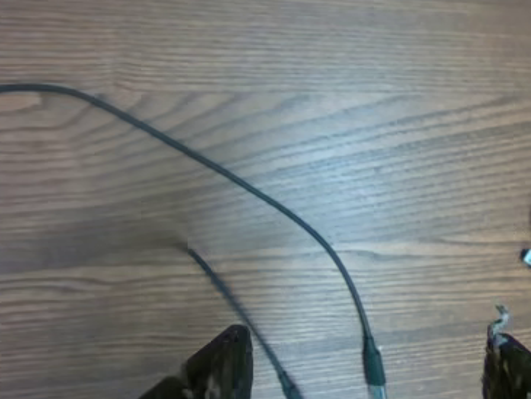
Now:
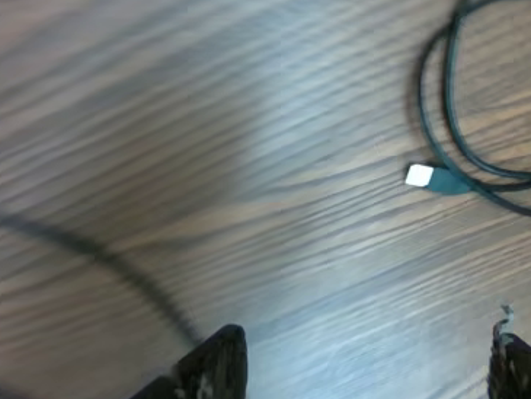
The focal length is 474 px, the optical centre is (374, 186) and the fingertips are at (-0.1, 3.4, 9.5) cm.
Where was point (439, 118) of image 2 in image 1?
out of view
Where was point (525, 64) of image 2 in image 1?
out of view
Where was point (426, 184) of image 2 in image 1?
out of view
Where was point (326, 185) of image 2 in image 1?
[472, 247]
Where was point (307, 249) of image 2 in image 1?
[450, 287]
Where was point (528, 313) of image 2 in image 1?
out of view
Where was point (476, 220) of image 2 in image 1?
out of view
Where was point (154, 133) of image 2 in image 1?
[387, 184]
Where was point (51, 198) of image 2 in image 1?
[316, 205]
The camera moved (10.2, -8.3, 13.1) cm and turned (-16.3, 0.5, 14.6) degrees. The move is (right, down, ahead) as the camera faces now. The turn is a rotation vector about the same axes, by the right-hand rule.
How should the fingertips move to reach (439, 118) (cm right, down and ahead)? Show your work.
Same point in image 1: out of view, so can't triangulate
Depth ≈ 28.2 cm
Right of the camera = (x - centre x) · depth / focal length = (439 - 374) · 28.2 / 474 = 3.9 cm
Down from the camera = (y - centre y) · depth / focal length = (118 - 186) · 28.2 / 474 = -4.0 cm
From the fingertips = (right, down, depth) - fingertips = (3.9, -4.0, 28.2) - (-0.1, 3.4, 9.5) = (4.0, -7.4, 18.7) cm
If I closed now, would that point be between the fingertips? no
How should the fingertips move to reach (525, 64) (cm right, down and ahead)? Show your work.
Same point in image 1: out of view, so can't triangulate
Depth ≈ 29.2 cm
Right of the camera = (x - centre x) · depth / focal length = (525 - 374) · 29.2 / 474 = 9.3 cm
Down from the camera = (y - centre y) · depth / focal length = (64 - 186) · 29.2 / 474 = -7.5 cm
From the fingertips = (right, down, depth) - fingertips = (9.3, -7.5, 29.2) - (-0.1, 3.4, 9.5) = (9.4, -10.9, 19.7) cm
If I closed now, would that point be between the fingertips? no
